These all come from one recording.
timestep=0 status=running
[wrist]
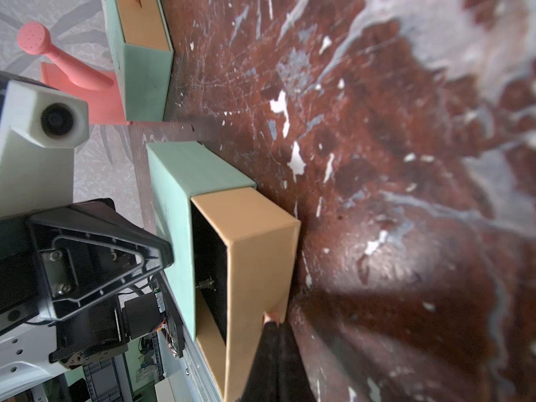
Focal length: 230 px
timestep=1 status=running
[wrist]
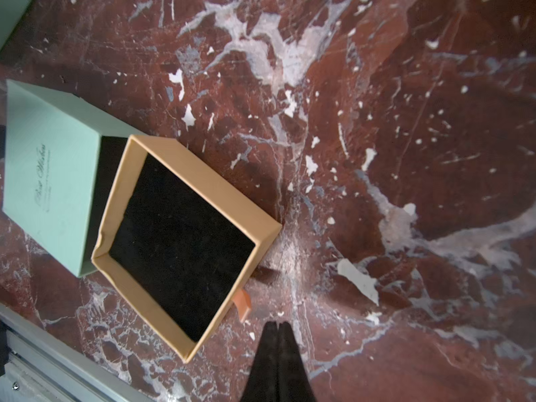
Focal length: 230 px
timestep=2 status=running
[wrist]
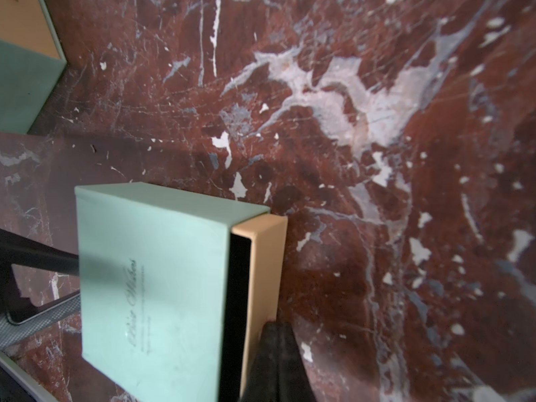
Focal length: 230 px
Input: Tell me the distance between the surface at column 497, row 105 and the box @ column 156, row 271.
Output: They're about 13.5 centimetres apart.
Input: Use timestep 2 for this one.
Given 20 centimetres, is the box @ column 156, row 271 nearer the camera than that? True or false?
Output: True
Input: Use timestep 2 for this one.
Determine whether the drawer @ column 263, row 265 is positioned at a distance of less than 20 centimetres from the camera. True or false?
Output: True
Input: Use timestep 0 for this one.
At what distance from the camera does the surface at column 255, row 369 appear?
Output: Maybe 6.9 centimetres.
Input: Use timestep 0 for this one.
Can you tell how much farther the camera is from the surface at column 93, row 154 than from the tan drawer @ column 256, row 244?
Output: The surface at column 93, row 154 is 51.0 centimetres farther back.
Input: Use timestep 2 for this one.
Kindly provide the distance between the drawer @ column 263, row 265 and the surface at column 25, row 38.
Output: 20.9 centimetres
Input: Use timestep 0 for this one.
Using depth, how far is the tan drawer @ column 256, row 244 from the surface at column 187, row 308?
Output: Best guess: 8.4 centimetres.
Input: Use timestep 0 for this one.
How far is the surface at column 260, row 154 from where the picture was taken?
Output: 11.2 centimetres, roughly.
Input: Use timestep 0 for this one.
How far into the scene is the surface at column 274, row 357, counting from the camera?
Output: 7.3 centimetres.
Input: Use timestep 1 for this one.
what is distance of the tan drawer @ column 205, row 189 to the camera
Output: That's 11.4 centimetres.
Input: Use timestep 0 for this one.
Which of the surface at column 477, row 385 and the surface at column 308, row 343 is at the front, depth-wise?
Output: Closer: the surface at column 477, row 385
